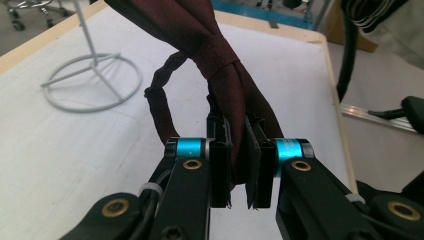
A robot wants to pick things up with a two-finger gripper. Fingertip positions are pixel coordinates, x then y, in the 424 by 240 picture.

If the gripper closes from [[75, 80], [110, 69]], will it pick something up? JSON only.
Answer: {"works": true}

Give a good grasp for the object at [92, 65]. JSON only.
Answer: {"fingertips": [[90, 92], [105, 61]]}

